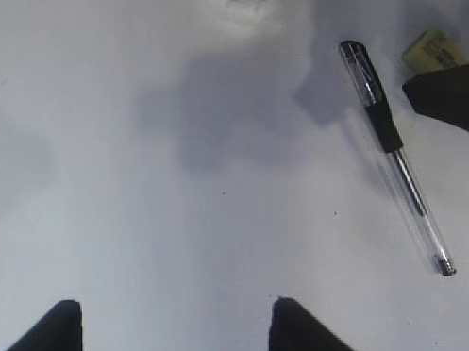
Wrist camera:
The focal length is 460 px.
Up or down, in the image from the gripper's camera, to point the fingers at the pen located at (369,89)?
Up.
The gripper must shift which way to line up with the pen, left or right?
Right.
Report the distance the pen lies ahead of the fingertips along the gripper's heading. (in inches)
6.7 inches.
